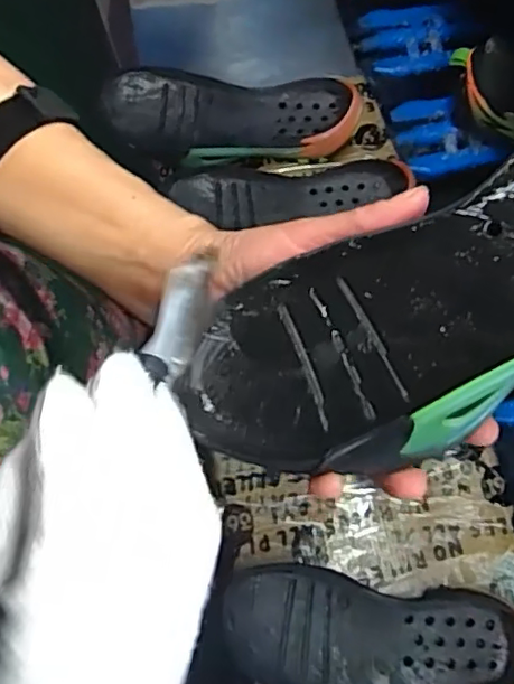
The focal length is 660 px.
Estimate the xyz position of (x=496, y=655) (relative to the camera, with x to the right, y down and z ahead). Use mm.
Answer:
(187, 237, 524)

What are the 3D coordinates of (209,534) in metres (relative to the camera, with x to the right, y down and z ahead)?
(-0.015, 0.063, 0.235)

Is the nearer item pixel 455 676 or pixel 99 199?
pixel 99 199

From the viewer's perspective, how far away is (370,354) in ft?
0.91

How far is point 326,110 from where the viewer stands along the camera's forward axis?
65.8 centimetres

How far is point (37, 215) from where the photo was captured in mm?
326

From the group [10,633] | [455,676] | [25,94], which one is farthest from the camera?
[455,676]

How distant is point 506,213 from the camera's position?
0.25m

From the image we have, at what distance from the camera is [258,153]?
0.64 meters

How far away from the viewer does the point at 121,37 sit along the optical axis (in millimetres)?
893

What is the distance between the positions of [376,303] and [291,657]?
14.09 inches

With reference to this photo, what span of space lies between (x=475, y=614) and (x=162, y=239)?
0.40 m

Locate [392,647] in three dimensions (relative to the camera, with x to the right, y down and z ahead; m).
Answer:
(0.107, 0.232, 0.532)

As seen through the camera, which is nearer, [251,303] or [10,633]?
[10,633]

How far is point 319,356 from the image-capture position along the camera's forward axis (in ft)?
0.93

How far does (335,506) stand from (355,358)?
1.071 ft

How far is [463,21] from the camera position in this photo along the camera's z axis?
745 mm

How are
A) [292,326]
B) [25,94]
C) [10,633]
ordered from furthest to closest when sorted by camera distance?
[25,94]
[292,326]
[10,633]

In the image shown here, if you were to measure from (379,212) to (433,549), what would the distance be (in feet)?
1.26

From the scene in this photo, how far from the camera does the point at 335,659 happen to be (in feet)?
1.74

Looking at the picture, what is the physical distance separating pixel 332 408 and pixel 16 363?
0.19 meters

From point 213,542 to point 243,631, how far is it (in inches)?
13.19
